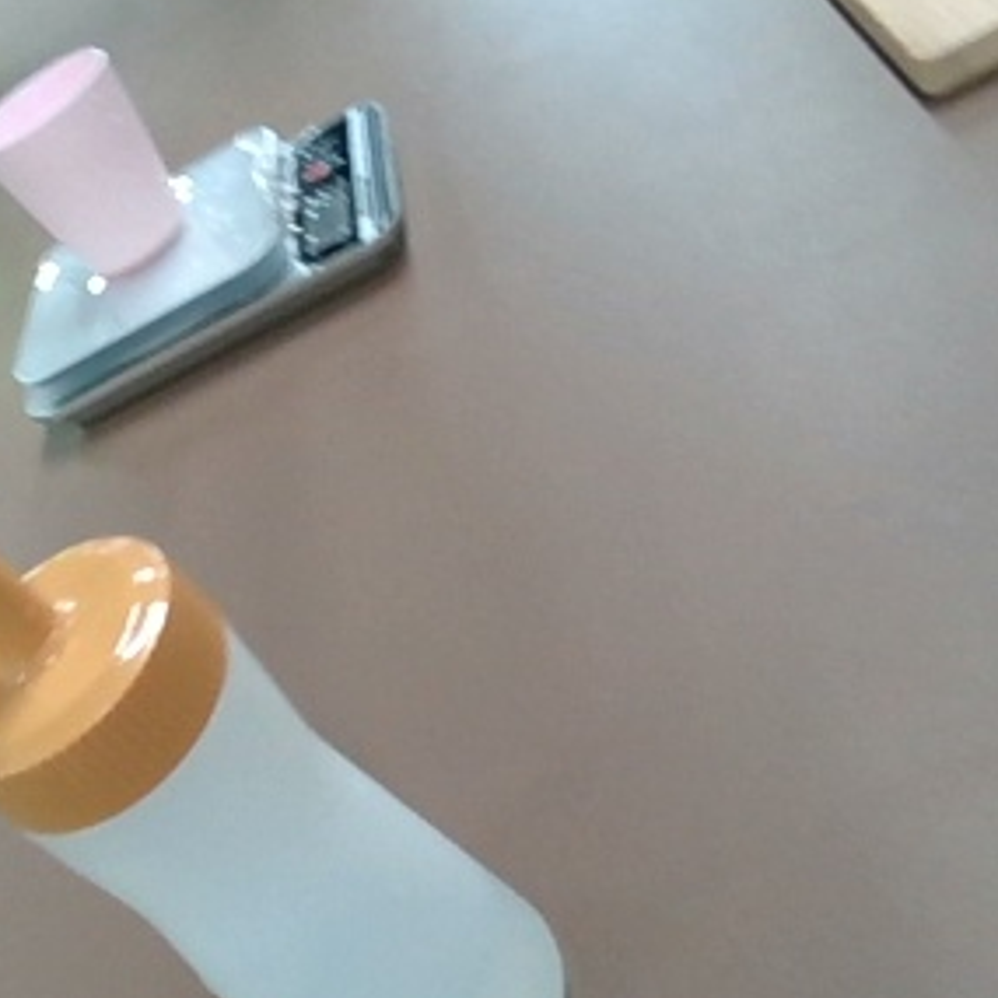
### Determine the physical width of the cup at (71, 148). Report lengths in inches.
about 2.6 inches

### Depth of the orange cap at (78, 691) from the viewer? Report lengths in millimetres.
about 222 millimetres

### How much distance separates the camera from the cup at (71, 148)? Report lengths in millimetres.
about 599 millimetres

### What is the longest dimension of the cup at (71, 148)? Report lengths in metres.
about 0.103 metres

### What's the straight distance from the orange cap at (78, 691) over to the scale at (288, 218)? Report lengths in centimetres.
about 46.2 centimetres

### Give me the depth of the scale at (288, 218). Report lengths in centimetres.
about 63.9 centimetres

